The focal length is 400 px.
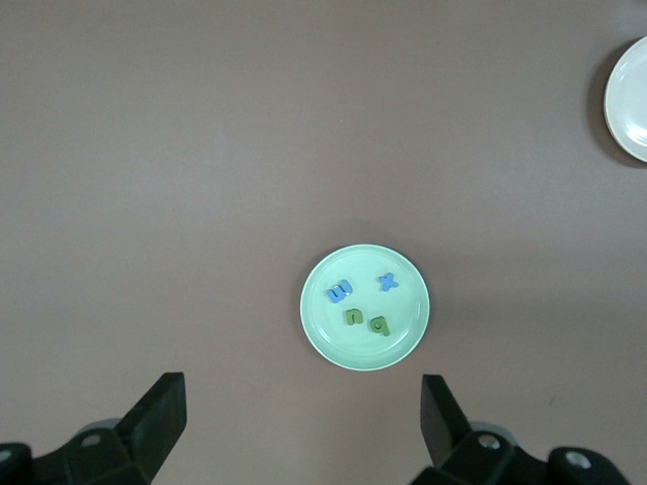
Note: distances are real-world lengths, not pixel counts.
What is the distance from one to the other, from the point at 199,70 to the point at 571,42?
57.2 cm

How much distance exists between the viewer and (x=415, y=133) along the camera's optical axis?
0.62 metres

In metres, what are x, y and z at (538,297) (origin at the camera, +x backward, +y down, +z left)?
(-0.636, 0.089, -0.346)

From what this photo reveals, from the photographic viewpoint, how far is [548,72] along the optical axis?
23.95 inches

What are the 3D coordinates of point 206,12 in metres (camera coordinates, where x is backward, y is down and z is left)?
(-0.611, -0.351, 0.178)

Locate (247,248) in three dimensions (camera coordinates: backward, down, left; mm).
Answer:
(-640, 9, 121)

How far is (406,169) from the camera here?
0.62 meters

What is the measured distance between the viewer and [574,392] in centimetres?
64.8

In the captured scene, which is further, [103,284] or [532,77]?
[103,284]

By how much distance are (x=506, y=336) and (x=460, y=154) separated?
11.95 inches

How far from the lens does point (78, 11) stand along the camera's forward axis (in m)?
0.61

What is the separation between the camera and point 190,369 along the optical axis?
658 mm

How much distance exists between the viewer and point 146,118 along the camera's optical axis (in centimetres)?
62.5

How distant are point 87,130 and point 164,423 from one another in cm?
63.5

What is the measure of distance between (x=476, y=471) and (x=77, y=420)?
772 millimetres

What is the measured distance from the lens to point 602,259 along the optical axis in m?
0.63

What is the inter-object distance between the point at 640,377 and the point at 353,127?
0.62 m

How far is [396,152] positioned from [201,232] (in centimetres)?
33.3

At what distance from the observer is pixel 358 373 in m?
0.65
